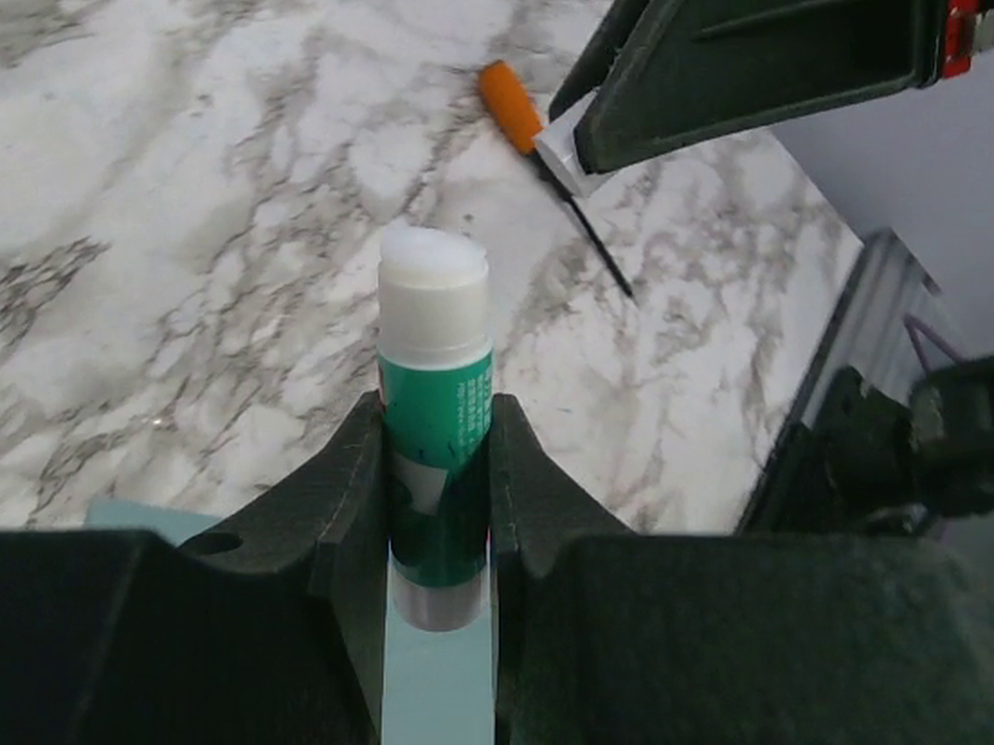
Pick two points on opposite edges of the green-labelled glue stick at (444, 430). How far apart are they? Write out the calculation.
Actual size ≈ 1.7 cm
Opposite edges: (386, 430), (487, 430)
Apparent size = 487 - 386 = 101 px
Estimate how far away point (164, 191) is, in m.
0.35
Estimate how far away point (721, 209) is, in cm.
59.6
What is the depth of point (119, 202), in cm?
34.1
